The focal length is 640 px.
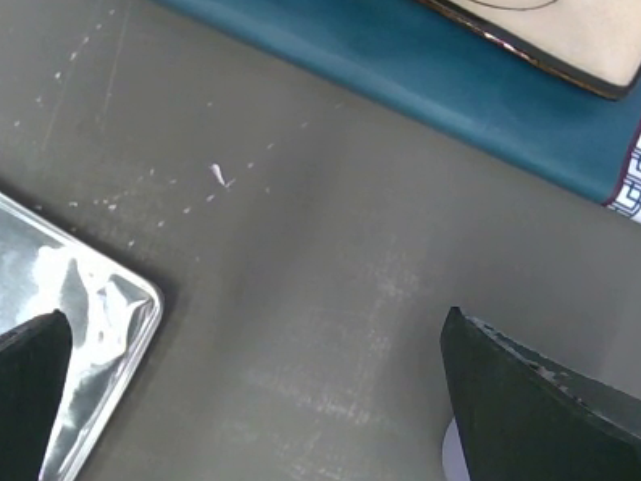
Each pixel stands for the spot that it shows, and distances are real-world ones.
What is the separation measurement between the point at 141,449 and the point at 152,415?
1.6cm

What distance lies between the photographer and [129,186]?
0.900ft

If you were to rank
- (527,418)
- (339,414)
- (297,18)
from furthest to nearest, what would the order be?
1. (339,414)
2. (297,18)
3. (527,418)

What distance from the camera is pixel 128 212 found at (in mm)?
275

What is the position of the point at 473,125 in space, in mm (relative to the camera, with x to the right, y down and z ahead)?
(65, -49, 275)

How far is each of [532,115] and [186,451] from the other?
21.1 centimetres

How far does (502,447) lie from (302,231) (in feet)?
0.571

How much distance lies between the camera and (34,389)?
12.3 cm

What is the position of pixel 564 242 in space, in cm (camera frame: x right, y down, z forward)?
(10.8, 0.1, 29.0)

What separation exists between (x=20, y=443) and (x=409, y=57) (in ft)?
0.710

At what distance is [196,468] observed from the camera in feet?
0.925

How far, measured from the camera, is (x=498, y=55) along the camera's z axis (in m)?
0.275

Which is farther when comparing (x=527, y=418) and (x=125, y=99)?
(x=125, y=99)

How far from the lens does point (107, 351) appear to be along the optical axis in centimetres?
27.5

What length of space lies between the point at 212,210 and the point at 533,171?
14.1 cm

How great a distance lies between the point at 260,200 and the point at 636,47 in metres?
0.168

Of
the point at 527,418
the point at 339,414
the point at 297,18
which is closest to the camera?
the point at 527,418

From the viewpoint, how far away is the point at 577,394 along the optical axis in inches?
3.95

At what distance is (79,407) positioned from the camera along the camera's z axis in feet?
0.904

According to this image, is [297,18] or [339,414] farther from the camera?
[339,414]

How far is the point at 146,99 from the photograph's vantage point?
0.273m

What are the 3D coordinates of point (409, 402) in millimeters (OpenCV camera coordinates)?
(40, 73, 288)

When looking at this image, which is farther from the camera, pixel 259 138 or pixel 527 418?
pixel 259 138
